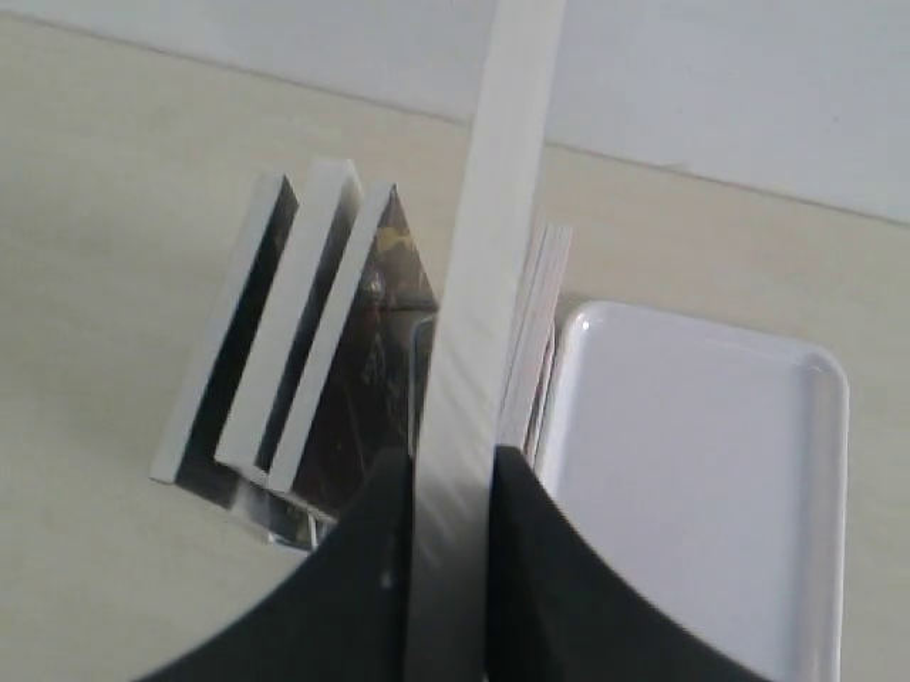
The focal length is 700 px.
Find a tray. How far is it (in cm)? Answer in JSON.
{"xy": [693, 455], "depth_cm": 48.1}
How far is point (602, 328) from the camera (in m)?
0.52
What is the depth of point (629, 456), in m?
0.48
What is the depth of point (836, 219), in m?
0.55
